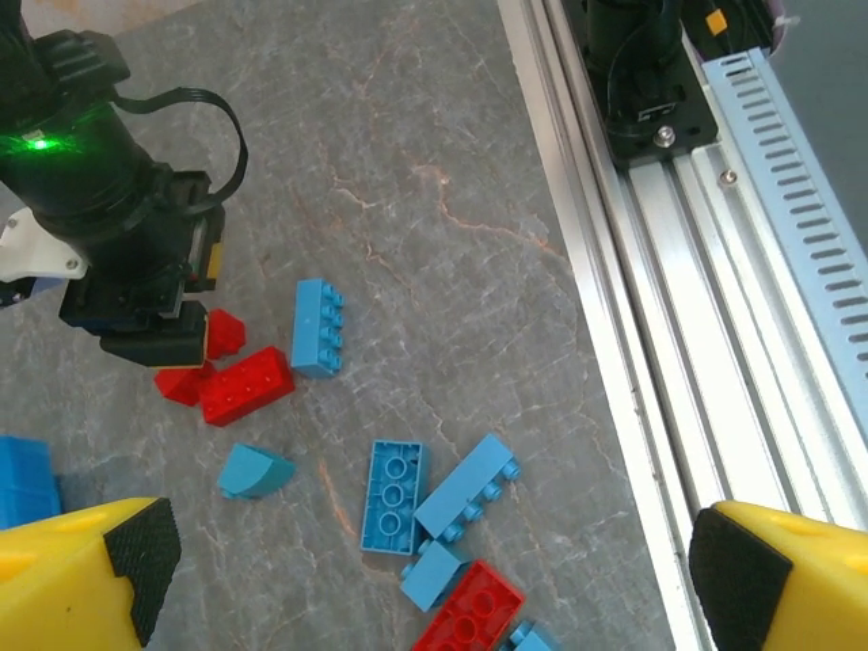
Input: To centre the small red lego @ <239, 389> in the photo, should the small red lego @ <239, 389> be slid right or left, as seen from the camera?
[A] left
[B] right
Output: B
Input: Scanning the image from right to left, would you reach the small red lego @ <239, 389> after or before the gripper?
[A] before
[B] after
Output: B
